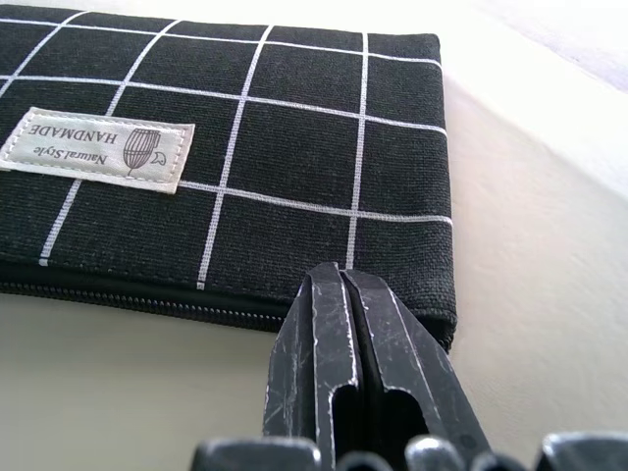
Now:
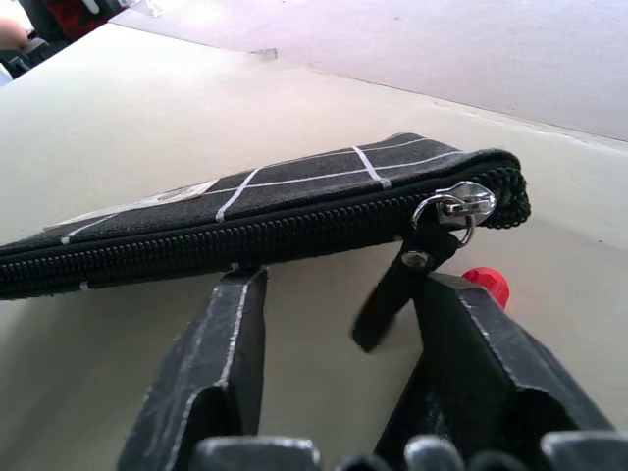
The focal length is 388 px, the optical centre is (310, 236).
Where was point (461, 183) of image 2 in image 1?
moved
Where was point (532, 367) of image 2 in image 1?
on the gripper
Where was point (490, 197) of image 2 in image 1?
moved
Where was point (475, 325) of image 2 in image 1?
on the gripper
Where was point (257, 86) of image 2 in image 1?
out of view
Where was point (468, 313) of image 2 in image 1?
on the gripper
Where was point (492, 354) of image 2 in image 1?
on the gripper
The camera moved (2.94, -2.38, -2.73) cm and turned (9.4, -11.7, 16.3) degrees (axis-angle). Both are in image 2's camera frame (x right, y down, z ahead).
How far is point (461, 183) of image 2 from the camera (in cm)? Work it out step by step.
Same point in image 1: it moved, so can't triangulate
Estimated depth ≈ 8.1 cm
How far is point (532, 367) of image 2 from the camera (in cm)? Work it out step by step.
Same point in image 1: it moves with the camera, so can't triangulate
Estimated depth ≈ 6.1 cm
